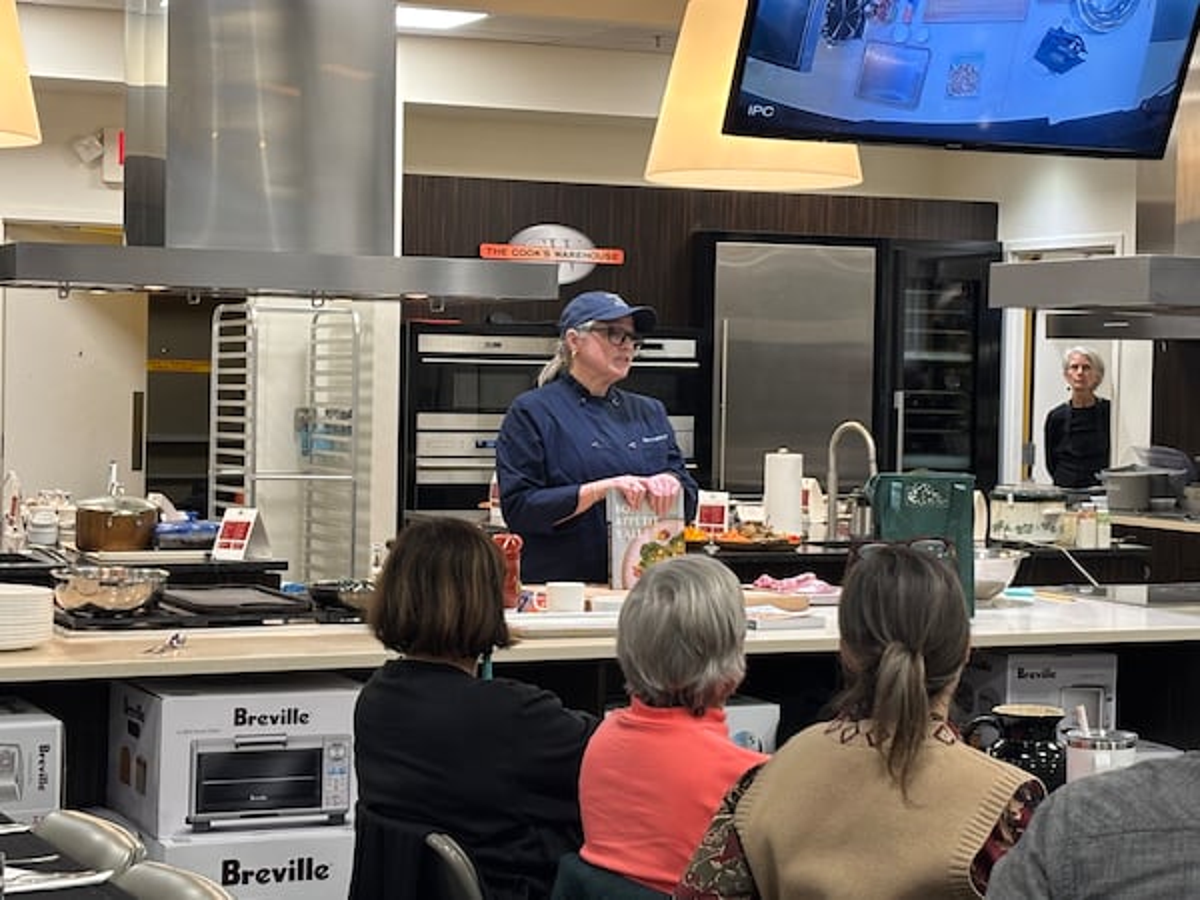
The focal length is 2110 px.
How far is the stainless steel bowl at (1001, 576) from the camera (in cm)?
540.6
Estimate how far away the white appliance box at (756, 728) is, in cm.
474.6
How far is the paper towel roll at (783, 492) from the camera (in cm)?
743.8
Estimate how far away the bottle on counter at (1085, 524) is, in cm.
781.6
